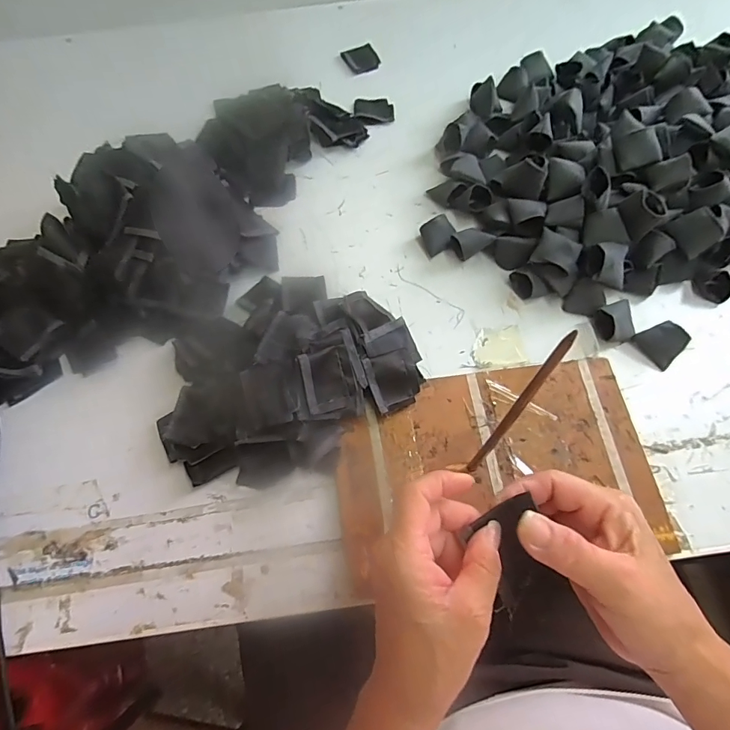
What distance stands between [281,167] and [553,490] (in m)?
0.477

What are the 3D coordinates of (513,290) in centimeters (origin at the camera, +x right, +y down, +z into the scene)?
(16.1, -8.0, 47.0)

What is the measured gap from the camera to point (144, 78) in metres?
0.746

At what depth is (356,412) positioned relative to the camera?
38.8 cm

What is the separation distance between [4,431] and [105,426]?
3.76 inches

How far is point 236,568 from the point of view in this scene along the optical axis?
0.366 meters

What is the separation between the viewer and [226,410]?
39.8cm

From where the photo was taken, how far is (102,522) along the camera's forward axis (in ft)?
1.257

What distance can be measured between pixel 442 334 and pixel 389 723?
12.98 inches

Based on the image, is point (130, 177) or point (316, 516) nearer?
point (316, 516)

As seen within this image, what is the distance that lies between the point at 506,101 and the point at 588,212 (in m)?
0.267

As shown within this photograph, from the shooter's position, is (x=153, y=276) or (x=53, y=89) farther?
(x=53, y=89)

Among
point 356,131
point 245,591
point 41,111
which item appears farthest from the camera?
point 41,111

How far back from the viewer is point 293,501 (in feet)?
1.256

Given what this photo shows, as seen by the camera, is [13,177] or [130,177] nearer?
[130,177]

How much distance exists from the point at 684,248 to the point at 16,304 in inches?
26.67

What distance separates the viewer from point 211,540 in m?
0.375

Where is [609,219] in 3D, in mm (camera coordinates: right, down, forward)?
(247, -146, 441)

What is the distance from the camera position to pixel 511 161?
550mm

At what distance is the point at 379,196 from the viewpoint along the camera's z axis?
536 mm

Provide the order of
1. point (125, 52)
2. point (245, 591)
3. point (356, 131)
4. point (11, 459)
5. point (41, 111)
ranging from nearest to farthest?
1. point (245, 591)
2. point (11, 459)
3. point (356, 131)
4. point (41, 111)
5. point (125, 52)

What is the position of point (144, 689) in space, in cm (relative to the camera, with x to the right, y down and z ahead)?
(-50.3, 74.1, 96.5)

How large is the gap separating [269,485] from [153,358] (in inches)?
7.20
